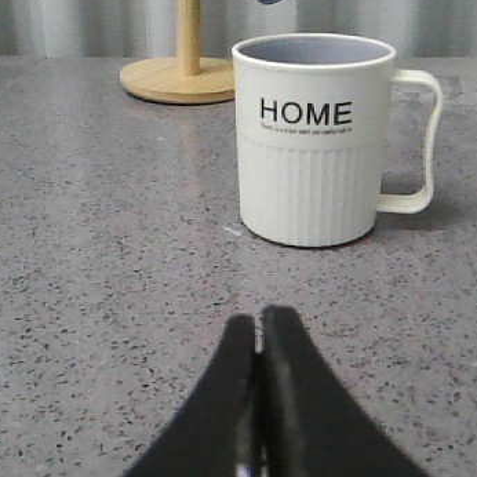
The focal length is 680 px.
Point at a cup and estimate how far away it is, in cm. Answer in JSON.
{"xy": [312, 88], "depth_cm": 31.3}
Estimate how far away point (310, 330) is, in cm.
28.6
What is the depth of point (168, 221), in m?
0.382
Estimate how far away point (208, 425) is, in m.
0.079
